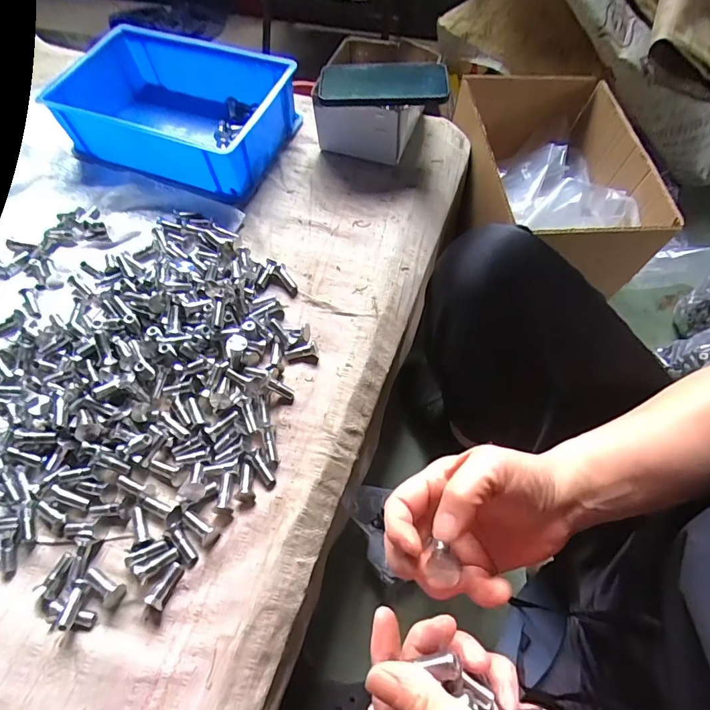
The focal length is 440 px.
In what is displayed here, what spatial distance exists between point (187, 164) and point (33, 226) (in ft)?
0.730

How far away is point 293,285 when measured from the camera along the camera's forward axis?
519 millimetres

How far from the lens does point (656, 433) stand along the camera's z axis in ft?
0.914

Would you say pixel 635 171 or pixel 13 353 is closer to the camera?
pixel 13 353

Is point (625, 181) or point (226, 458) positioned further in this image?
point (625, 181)

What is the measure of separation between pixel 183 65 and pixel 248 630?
2.526ft

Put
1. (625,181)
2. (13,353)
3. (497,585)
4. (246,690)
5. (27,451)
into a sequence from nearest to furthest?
(497,585), (246,690), (27,451), (13,353), (625,181)

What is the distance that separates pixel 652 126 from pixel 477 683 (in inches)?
45.33

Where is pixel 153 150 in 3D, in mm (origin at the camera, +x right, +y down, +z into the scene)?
(-268, -272, 585)

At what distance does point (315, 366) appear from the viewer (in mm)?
471

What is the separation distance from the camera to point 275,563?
37.3cm

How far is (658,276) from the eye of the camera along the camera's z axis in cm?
79.5

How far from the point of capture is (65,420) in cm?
41.7

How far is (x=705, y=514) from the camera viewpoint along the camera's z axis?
266 millimetres

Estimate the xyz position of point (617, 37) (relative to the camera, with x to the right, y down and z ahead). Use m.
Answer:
(0.491, -0.593, 0.819)

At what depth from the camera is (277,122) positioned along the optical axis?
0.619 meters

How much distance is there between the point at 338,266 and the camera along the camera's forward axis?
53.6cm

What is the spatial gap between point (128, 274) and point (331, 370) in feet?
0.910

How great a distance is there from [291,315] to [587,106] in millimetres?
650

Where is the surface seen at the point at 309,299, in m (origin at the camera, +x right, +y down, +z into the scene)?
(-0.054, -0.065, 0.512)

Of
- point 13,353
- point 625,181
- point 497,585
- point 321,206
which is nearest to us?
point 497,585

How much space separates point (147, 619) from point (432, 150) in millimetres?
644
